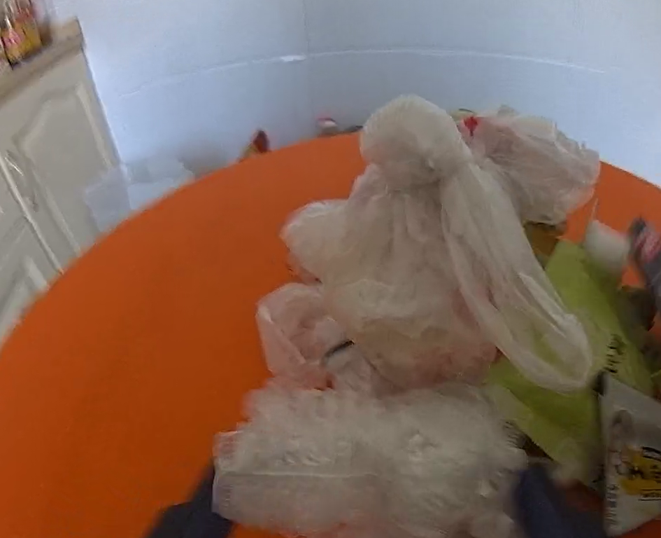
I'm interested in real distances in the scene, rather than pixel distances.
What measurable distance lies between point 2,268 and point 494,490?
77.8 cm

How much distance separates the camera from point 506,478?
9.3 centimetres

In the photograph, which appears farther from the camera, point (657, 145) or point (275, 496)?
point (657, 145)

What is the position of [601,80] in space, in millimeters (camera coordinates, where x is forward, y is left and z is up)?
(777, -574, 446)

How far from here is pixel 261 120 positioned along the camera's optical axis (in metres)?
0.88

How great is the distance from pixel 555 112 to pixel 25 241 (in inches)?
42.95

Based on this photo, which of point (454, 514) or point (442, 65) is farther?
point (442, 65)

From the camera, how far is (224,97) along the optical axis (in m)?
0.83

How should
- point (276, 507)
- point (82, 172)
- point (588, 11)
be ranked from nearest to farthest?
point (276, 507) → point (588, 11) → point (82, 172)

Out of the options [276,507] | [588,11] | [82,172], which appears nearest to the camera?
[276,507]

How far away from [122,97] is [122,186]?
22.6cm

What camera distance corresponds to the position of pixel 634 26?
0.67 metres

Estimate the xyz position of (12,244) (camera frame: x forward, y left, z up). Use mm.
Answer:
(622, 553, 68)

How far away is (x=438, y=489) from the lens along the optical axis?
0.09m

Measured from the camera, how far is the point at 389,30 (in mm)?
748

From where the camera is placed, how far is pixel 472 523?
9.3 centimetres

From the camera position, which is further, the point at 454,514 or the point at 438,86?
the point at 438,86

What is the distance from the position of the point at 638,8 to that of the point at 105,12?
41.58 inches

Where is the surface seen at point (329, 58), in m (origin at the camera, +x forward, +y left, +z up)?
(0.788, 0.011, 0.410)

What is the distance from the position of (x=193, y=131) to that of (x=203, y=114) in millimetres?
47

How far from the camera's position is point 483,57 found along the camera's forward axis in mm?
776

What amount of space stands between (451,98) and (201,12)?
523 millimetres

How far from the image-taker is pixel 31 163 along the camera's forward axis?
66.7 centimetres
